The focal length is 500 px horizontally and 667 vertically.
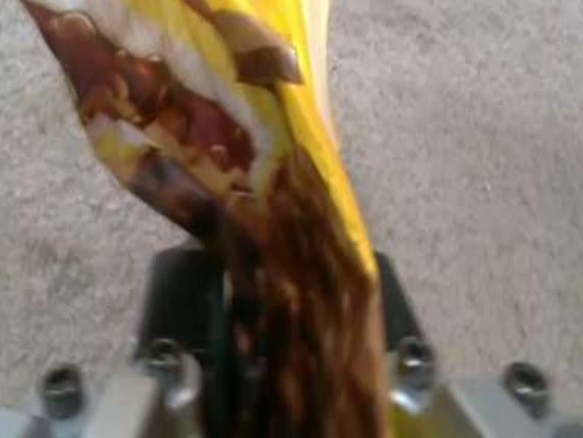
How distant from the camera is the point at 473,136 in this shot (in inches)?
8.55

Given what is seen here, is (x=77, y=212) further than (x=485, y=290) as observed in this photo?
No

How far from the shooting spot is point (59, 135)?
0.532 feet

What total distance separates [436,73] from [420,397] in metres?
0.159

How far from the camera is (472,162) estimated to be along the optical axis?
21.2cm

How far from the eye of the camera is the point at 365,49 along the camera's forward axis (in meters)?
0.220

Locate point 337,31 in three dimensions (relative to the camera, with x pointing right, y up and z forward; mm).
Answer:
(18, 59, 219)

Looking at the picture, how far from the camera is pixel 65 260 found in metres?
0.148

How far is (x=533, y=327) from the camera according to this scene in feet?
0.623

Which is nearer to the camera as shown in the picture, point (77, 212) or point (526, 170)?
point (77, 212)

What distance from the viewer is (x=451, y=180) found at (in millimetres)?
206

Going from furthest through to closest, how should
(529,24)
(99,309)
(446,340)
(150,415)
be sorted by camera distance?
(529,24)
(446,340)
(99,309)
(150,415)

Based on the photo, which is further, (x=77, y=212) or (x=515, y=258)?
(x=515, y=258)

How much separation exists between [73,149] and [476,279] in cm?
14.6

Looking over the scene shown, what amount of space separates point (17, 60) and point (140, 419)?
0.139 m

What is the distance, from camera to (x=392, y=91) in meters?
0.215

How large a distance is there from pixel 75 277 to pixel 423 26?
0.170 metres

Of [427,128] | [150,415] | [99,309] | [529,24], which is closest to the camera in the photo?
[150,415]

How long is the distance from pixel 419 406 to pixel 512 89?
177 mm

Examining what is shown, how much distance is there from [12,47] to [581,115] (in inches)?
9.24

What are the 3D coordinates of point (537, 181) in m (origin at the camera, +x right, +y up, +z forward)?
(0.097, 0.011, 0.217)

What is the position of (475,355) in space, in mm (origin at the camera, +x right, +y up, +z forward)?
(61, -35, 179)

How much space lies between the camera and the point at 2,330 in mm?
134
